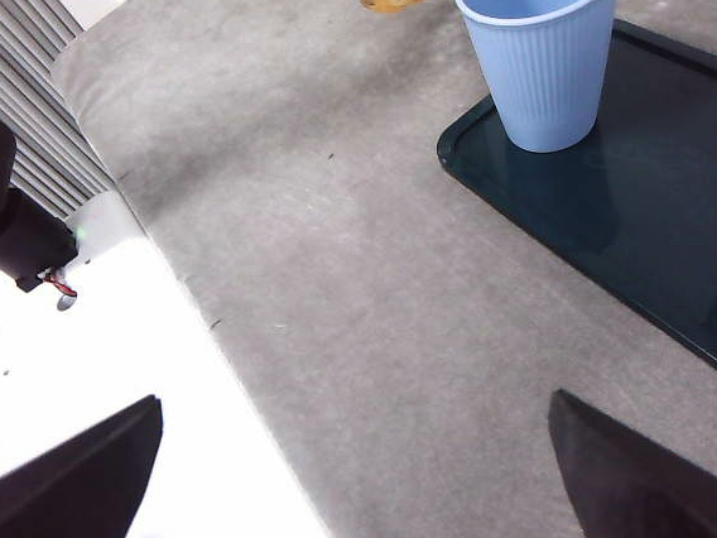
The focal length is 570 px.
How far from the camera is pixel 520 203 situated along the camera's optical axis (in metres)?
0.350

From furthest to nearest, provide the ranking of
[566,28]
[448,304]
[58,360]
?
1. [58,360]
2. [448,304]
3. [566,28]

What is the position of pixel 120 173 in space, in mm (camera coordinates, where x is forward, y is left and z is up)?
(534, 223, 89)

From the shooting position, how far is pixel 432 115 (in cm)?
42.8

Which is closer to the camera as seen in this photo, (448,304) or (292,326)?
(448,304)

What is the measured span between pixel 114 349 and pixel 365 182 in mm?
218

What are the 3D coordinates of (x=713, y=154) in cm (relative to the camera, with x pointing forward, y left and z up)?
(32.3, -20.0, 6.4)

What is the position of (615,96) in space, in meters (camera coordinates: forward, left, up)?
(0.371, -0.166, 0.111)

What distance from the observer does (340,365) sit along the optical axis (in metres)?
0.339

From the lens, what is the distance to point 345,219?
0.403 m

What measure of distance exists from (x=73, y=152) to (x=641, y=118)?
119.8 cm

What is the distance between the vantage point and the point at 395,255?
14.54 inches

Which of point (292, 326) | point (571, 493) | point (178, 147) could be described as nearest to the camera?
point (571, 493)

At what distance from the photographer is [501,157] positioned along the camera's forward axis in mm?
377

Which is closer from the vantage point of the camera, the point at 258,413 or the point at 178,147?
the point at 258,413

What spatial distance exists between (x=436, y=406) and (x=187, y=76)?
448mm

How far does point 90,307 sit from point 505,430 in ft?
1.081

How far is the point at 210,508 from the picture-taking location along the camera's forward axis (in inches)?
12.57

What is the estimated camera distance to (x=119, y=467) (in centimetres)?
10.3

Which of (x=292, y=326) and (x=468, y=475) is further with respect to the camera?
(x=292, y=326)

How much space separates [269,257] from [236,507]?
0.555 ft

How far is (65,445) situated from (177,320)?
32.0 cm

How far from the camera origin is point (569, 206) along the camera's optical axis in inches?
13.32
